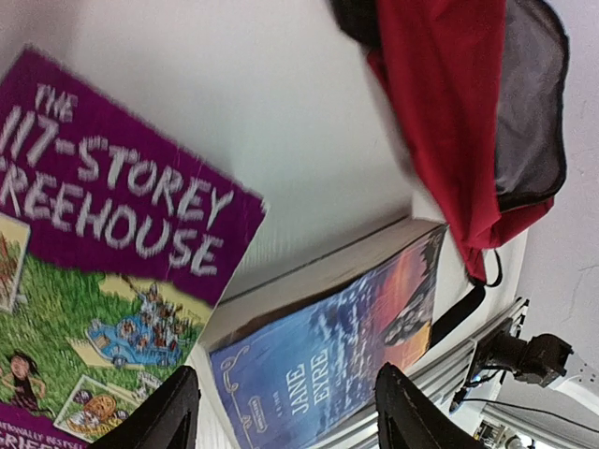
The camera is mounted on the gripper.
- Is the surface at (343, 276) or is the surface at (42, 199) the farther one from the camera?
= surface at (343, 276)
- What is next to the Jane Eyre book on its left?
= The 117-Storey Treehouse book is to the left of the Jane Eyre book.
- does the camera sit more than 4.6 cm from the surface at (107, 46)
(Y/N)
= Y.
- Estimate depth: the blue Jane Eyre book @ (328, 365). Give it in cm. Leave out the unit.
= 19.1
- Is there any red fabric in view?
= Yes, there is red fabric at the upper right.
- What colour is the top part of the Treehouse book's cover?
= The top part of its cover is purple.
